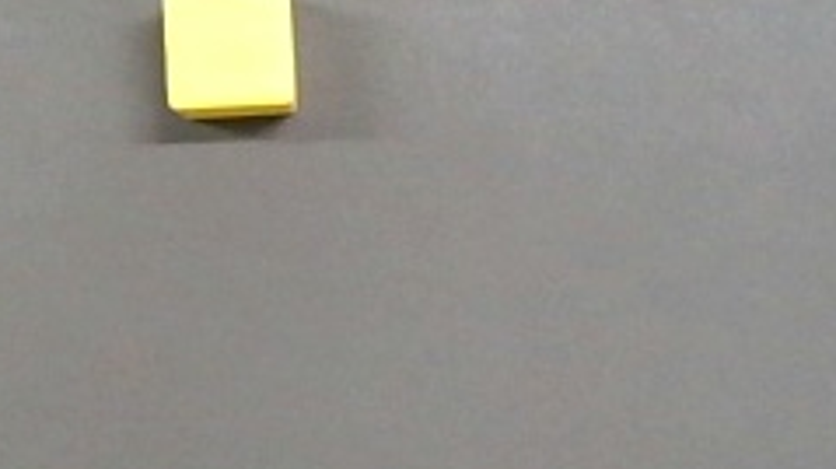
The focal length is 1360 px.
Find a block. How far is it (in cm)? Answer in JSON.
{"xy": [232, 43], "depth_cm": 53.7}
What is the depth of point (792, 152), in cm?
58.8
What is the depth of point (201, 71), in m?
0.538
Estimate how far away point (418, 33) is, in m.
0.584
